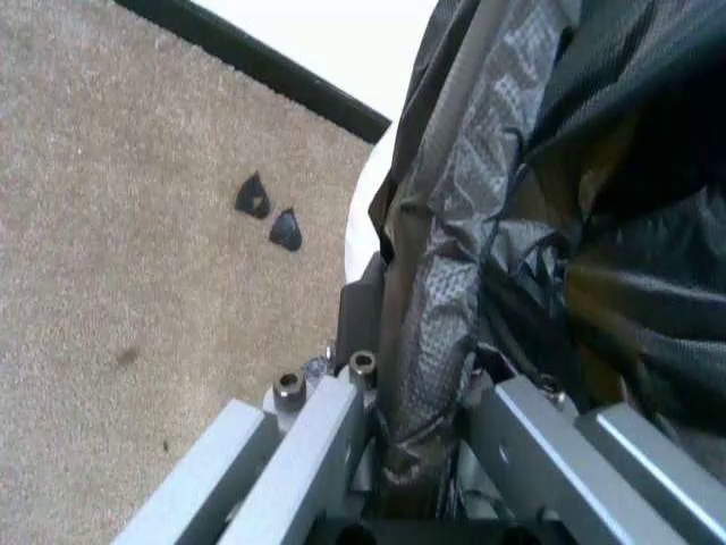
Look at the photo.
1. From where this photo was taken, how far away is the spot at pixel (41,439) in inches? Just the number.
13.2
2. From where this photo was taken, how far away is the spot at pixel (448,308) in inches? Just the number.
3.3
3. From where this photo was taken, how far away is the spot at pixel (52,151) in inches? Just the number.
14.9
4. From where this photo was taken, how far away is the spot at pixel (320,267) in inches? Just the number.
21.3
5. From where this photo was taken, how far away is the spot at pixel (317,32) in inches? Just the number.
18.3
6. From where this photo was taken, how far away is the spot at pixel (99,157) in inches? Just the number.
15.8
